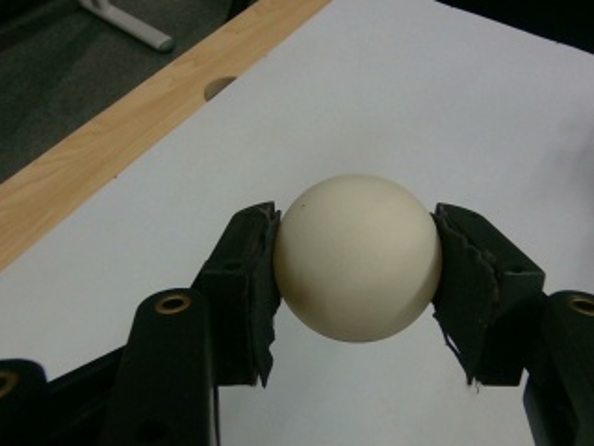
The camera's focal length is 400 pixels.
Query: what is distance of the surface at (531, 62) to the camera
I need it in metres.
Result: 0.412 metres
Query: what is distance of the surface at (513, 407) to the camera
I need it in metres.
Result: 0.236 metres
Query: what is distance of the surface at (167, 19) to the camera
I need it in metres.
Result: 1.590 metres
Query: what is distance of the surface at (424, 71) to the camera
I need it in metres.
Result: 0.408 metres
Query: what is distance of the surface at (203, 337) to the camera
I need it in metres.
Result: 0.064 metres
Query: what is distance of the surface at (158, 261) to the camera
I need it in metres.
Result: 0.300 metres
